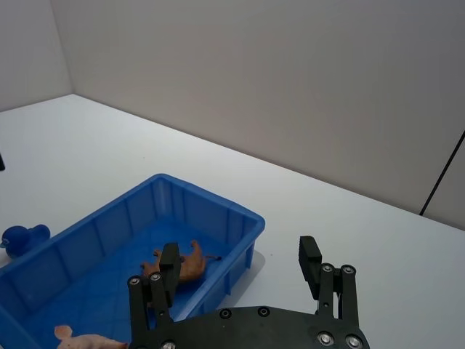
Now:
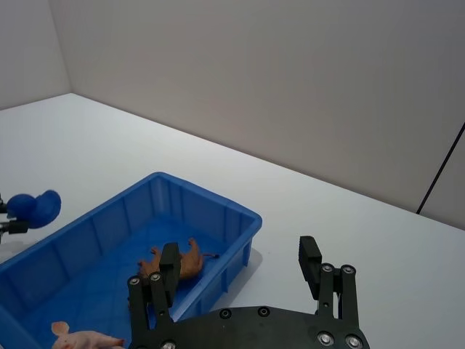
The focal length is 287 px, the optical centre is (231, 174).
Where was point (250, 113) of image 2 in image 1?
[252, 114]
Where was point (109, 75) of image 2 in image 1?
[111, 76]
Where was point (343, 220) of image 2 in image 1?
[346, 222]
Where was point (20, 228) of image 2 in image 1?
moved
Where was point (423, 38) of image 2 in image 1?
[427, 39]
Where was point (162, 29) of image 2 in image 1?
[164, 30]
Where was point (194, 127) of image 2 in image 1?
[196, 128]
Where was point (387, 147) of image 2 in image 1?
[390, 148]
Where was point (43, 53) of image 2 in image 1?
[45, 54]
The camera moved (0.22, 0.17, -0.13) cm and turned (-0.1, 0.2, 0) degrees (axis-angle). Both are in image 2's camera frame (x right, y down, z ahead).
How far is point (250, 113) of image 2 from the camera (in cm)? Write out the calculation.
In image 1: (252, 114)
Lens distortion: small
Corrected for the turn = (252, 114) rotated by (0.1, -0.2, 0) degrees = (251, 113)
Disparity in x = 251 − 250 = 1 px, too small to triangulate
Depth ≈ 57.7 cm
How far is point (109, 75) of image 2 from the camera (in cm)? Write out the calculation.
In image 1: (111, 76)
Lens distortion: small
Corrected for the turn = (111, 76) rotated by (0.1, -0.2, 0) degrees = (110, 75)
Disparity in x = 110 − 109 = 1 px, too small to triangulate
Depth ≈ 75.4 cm
